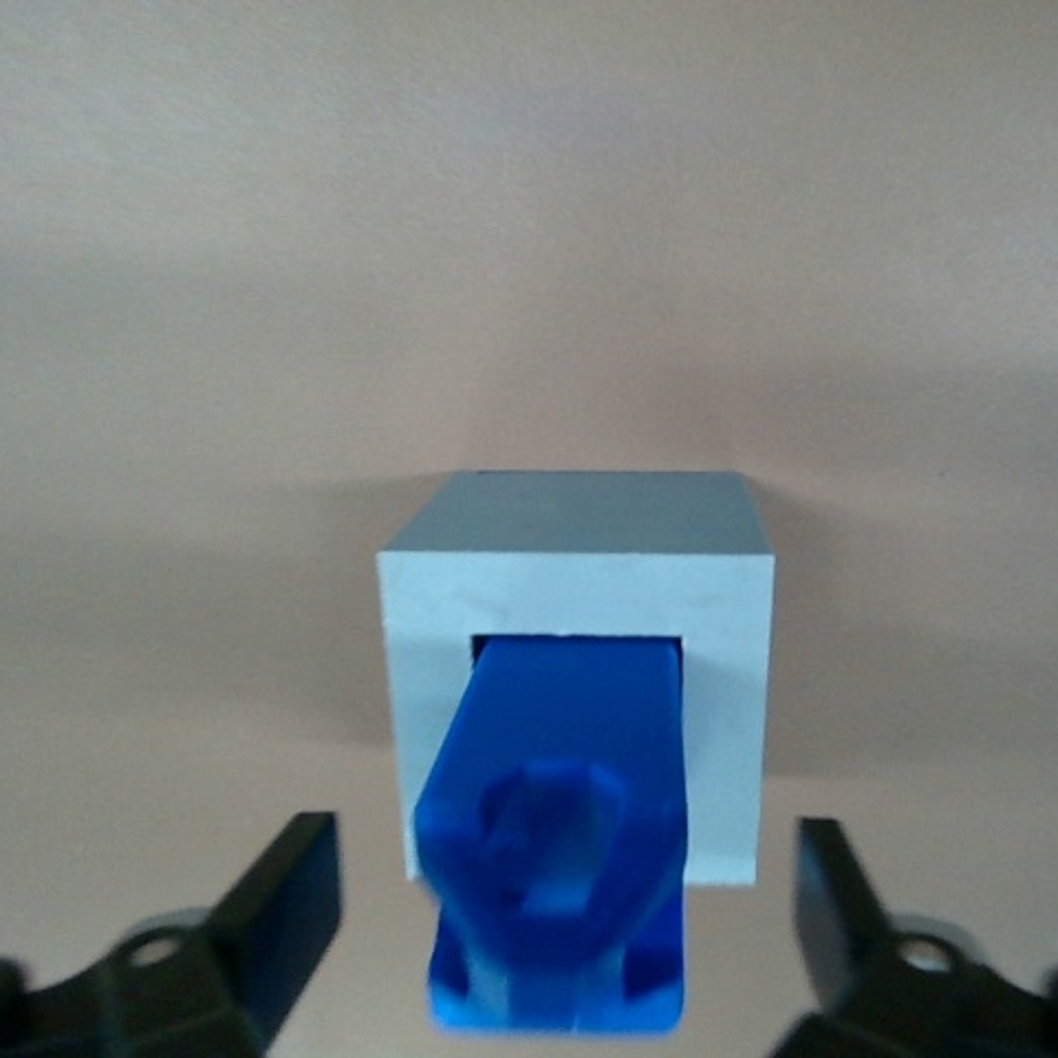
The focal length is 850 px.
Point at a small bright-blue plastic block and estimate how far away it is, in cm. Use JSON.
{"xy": [549, 810], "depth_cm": 15.0}
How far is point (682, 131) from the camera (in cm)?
23.9
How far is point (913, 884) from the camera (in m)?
0.313
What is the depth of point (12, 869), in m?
0.314
